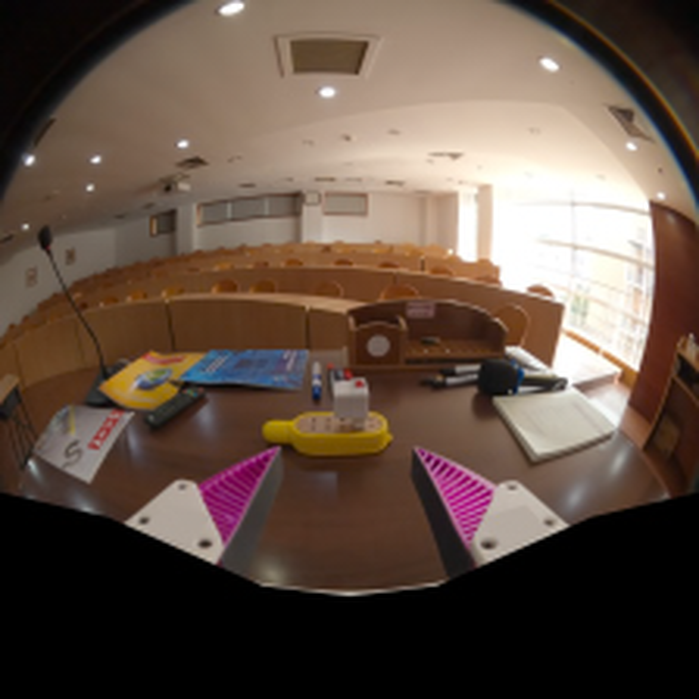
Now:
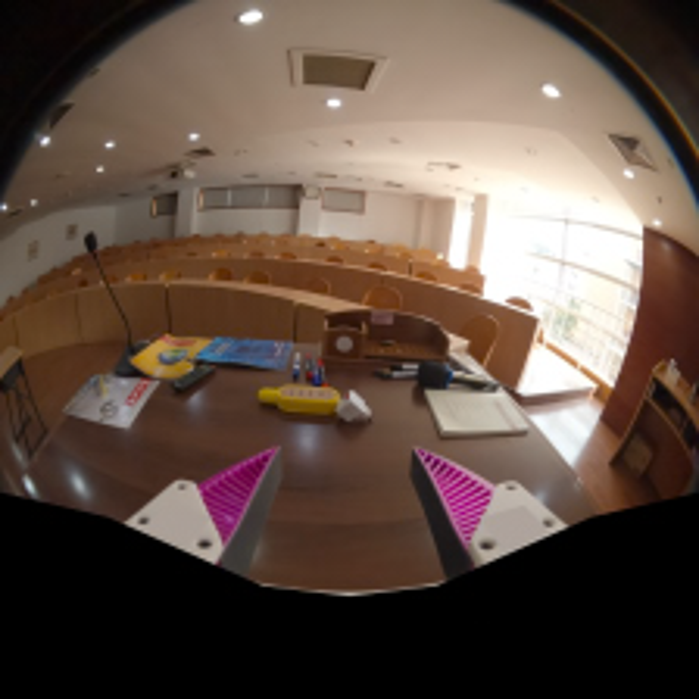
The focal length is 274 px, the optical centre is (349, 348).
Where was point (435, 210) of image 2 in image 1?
[438, 206]
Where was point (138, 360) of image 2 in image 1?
[111, 386]
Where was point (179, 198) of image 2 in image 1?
[177, 215]
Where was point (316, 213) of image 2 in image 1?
[319, 219]
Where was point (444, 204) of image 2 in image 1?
[447, 199]
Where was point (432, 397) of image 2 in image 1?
[506, 408]
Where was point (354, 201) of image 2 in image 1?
[355, 204]
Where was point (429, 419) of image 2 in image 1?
[507, 438]
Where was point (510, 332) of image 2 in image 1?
[537, 321]
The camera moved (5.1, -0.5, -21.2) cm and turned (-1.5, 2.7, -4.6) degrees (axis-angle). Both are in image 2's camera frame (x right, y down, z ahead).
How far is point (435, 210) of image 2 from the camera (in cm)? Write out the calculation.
Same point in image 1: (438, 206)
Lens distortion: too large to triangulate
Depth ≈ 652.5 cm
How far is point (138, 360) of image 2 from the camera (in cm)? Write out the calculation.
Same point in image 1: (111, 386)
Lens distortion: too large to triangulate
Depth ≈ 60.4 cm
